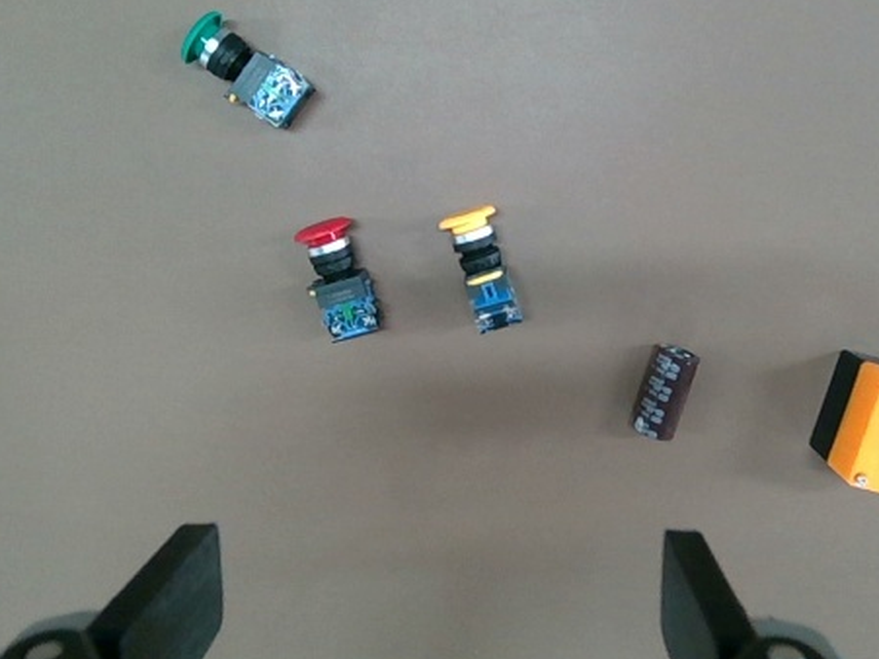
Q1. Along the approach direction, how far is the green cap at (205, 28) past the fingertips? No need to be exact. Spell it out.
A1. Thirty-two centimetres

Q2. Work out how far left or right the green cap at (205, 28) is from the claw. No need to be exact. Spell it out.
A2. Left: seventeen centimetres

